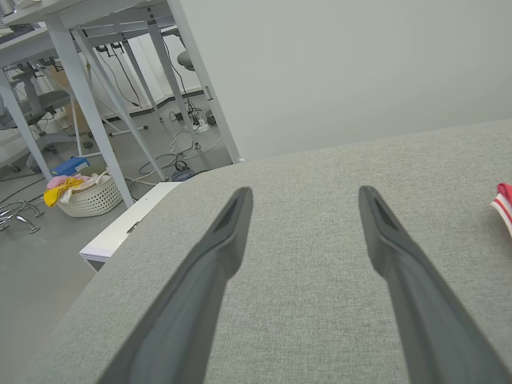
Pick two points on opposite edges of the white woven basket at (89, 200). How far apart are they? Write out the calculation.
Real size ≈ 12.4 cm
Edge pixels: (85, 190), (95, 215)
Apparent size = √((95 - 85)² + (215 - 190)²) = 27 px
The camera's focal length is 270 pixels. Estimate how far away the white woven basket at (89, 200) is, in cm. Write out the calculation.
Depth = focal length × real size / apparent size = 270 × 12.4 / 27 = 124.0 cm
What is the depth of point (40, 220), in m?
1.432
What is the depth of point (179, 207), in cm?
41.2
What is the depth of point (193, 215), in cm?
37.5
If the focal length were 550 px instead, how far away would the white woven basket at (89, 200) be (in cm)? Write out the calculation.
Depth = focal length × real size / apparent size = 550 × 12.4 / 27 = 252.6 cm
